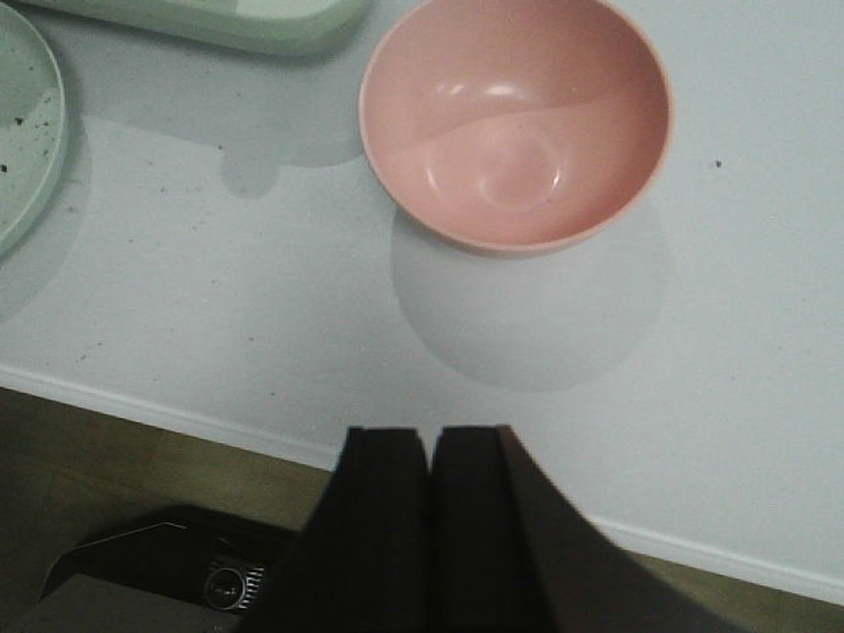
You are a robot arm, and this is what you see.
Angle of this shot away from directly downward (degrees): 16
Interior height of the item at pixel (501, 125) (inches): 2
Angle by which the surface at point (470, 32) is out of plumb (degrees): 24
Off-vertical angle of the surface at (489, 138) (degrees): 78
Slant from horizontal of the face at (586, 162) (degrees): 8
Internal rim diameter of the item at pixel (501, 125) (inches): 5
